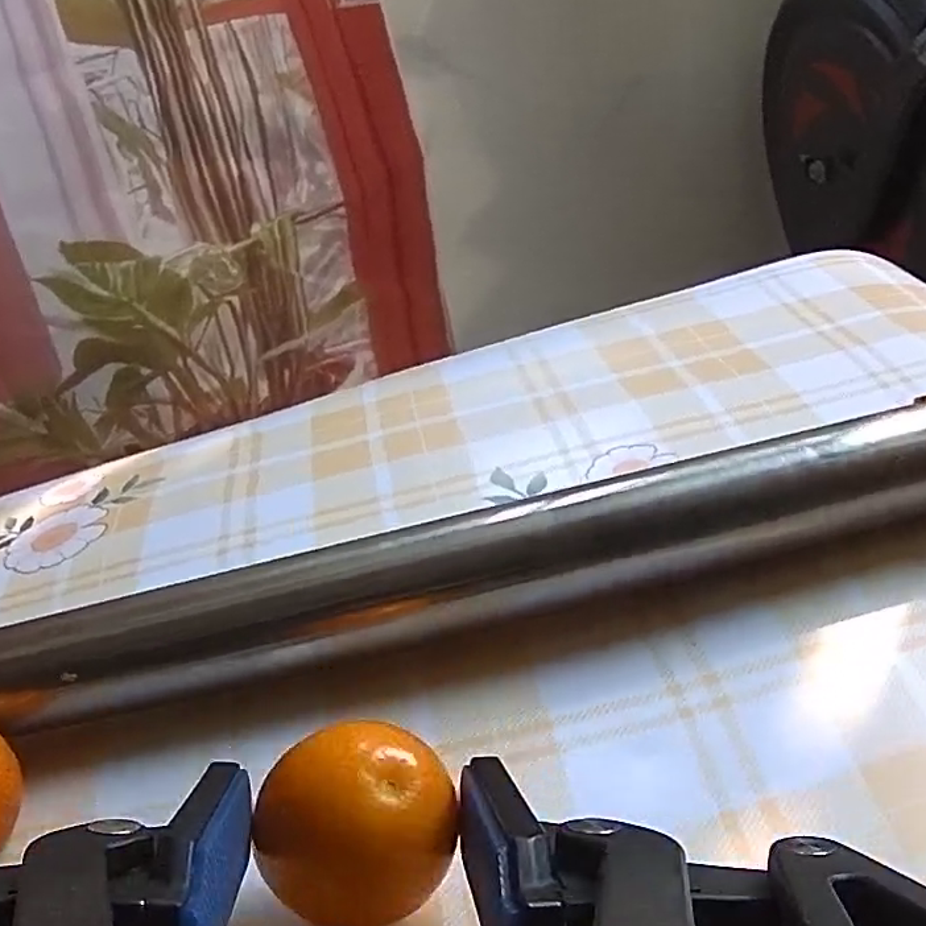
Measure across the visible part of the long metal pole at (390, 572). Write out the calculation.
Actual size ≈ 2.6 cm
Opposite edges: (381, 533), (409, 644)
Size in the image = √((409 - 381)² + (644 - 533)²) = 114 px
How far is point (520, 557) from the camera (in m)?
0.22
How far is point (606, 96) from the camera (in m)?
1.14
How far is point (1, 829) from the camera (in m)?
0.21
